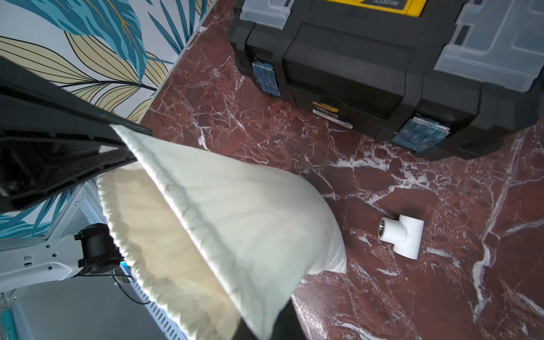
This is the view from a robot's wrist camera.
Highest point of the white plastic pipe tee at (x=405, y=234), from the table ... 1.4 inches
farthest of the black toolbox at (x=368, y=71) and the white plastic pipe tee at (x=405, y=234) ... the white plastic pipe tee
